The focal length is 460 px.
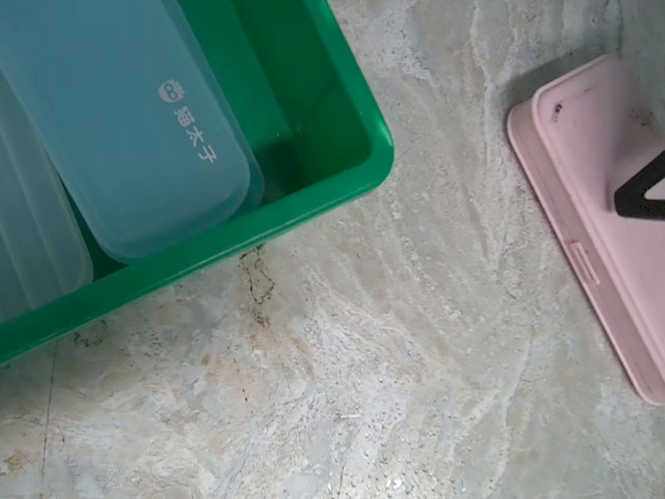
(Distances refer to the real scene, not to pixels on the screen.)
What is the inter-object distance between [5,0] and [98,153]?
72 mm

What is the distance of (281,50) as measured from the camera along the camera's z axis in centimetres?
24.6

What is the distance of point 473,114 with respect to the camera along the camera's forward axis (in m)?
0.312

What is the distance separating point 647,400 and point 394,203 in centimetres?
20.7

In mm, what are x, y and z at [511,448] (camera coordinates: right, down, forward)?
(104, 111, 275)

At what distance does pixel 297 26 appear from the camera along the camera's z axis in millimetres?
229

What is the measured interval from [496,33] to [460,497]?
0.917ft

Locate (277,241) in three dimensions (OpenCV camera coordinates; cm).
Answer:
(-3.2, -0.3, 25.2)

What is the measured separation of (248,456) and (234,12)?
0.229m

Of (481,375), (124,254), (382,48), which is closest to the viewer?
(124,254)

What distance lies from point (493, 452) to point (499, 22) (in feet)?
0.865

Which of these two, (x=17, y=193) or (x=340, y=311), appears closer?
(x=17, y=193)

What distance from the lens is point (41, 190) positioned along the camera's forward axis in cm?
19.2

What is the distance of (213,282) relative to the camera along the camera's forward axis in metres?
0.235

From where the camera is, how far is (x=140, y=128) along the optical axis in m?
0.197

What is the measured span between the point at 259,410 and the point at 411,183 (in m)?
0.153

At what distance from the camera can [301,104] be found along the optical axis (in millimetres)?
248

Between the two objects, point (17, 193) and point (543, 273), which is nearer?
point (17, 193)

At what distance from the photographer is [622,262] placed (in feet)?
0.986

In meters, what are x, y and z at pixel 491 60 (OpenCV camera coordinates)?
(0.103, -0.116, 0.326)

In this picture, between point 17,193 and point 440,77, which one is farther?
point 440,77

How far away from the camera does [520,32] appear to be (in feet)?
1.112

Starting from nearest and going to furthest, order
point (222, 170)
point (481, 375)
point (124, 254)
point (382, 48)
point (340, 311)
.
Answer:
point (124, 254), point (222, 170), point (340, 311), point (481, 375), point (382, 48)
